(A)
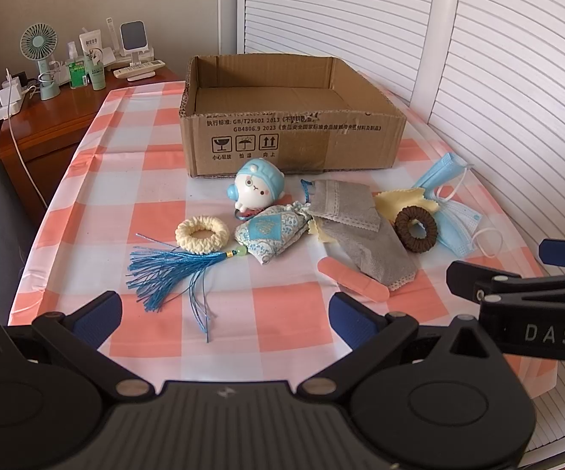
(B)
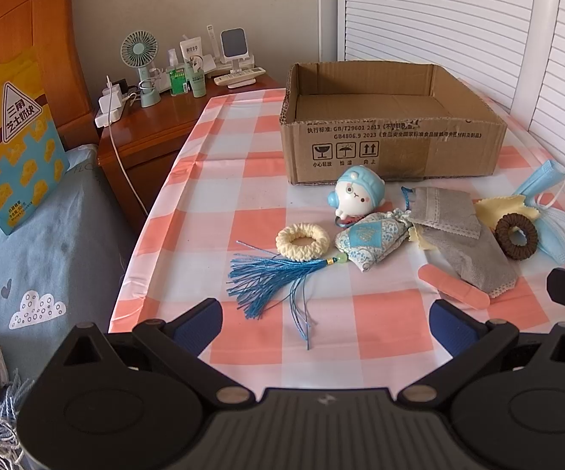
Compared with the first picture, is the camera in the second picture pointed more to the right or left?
left

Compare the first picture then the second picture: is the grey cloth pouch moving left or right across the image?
right

